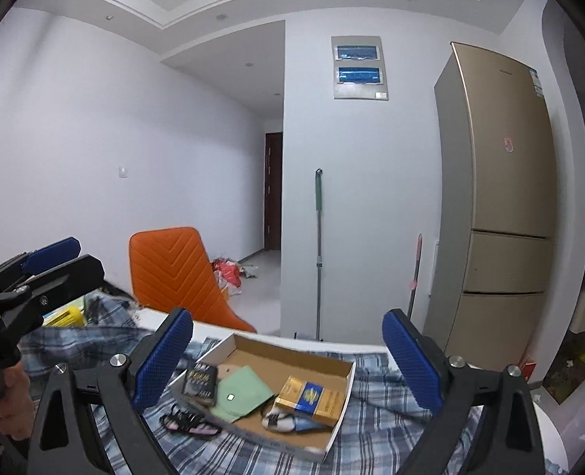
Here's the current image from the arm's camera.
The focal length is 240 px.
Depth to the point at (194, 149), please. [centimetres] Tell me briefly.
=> 239 centimetres or so.
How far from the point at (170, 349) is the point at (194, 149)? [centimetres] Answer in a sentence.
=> That's roughly 272 centimetres.
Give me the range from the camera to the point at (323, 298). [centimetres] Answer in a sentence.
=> The point at (323, 298) sits about 147 centimetres away.
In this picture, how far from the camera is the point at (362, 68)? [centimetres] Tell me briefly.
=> 117 centimetres, roughly.
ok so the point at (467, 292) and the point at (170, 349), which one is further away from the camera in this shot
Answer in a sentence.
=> The point at (467, 292) is the farther one.
